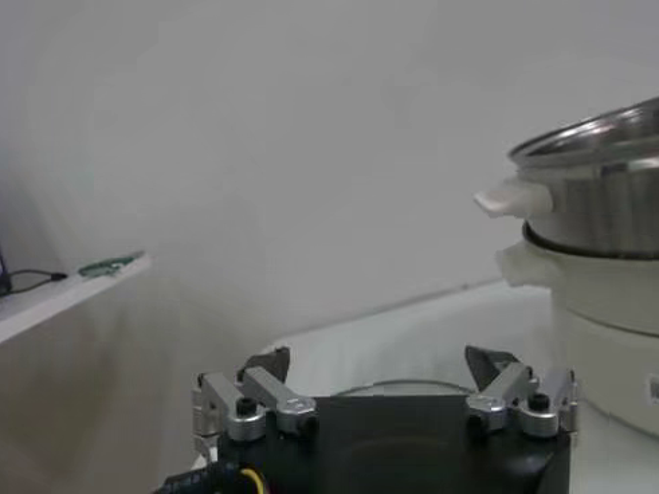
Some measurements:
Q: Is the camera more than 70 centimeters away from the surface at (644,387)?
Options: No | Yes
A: No
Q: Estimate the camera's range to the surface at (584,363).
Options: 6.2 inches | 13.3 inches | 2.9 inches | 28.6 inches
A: 13.3 inches
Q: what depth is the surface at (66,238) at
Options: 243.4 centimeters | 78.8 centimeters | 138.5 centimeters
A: 78.8 centimeters
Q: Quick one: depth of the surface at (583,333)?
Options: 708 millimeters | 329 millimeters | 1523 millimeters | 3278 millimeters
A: 329 millimeters
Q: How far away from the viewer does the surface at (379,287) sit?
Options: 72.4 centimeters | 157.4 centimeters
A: 72.4 centimeters
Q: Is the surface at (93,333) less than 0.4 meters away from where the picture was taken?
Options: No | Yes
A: No
